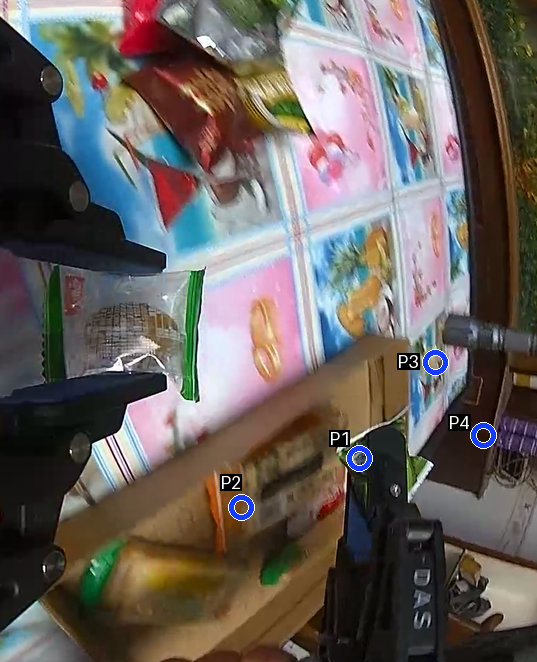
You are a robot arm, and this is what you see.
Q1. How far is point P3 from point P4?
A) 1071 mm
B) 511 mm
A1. A

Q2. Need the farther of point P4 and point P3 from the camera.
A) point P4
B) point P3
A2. A

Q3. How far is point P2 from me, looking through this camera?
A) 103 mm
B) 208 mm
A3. B

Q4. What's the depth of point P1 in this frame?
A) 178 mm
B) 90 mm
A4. A

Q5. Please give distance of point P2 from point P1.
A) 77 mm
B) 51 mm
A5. A

